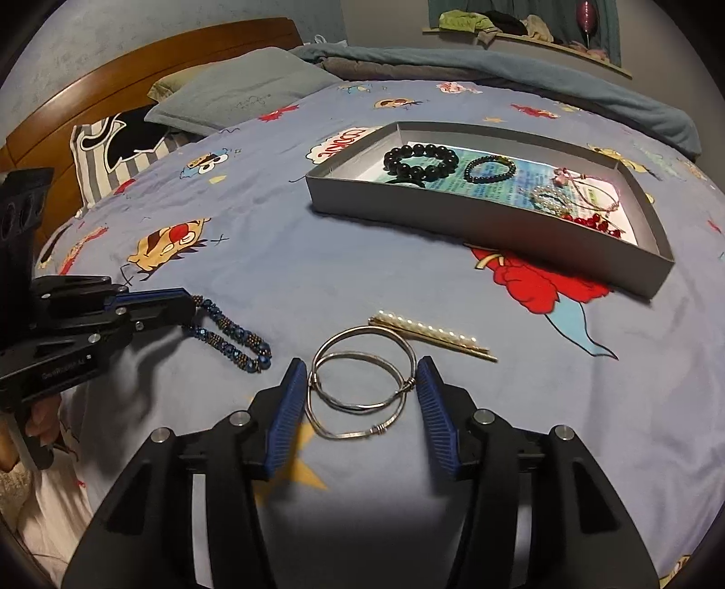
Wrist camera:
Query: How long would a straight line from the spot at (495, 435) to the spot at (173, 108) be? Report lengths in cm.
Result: 101.4
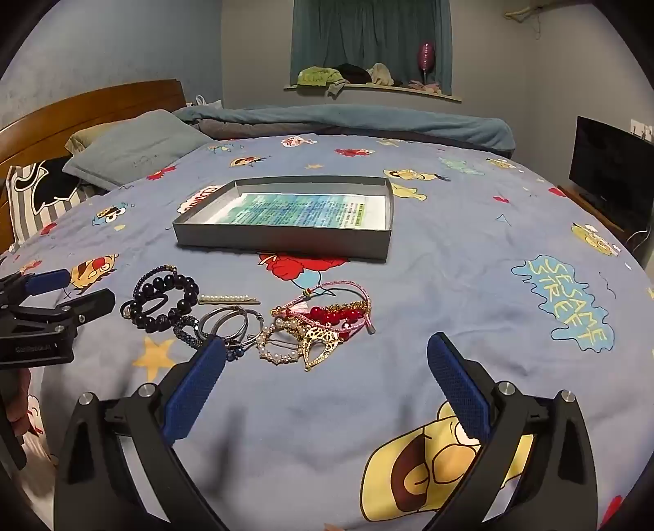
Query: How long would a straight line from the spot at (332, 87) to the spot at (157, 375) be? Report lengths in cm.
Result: 236.0
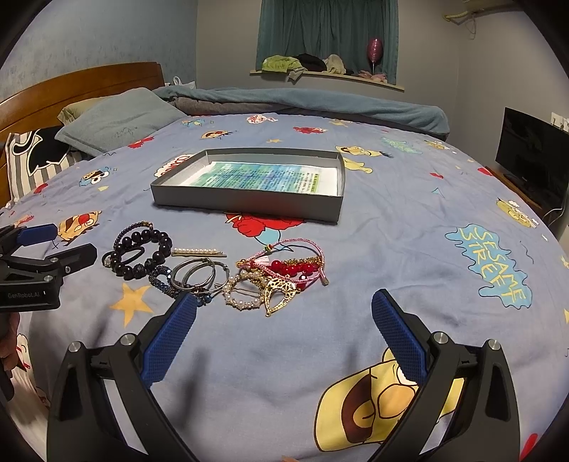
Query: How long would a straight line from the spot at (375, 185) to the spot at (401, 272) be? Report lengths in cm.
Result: 21.5
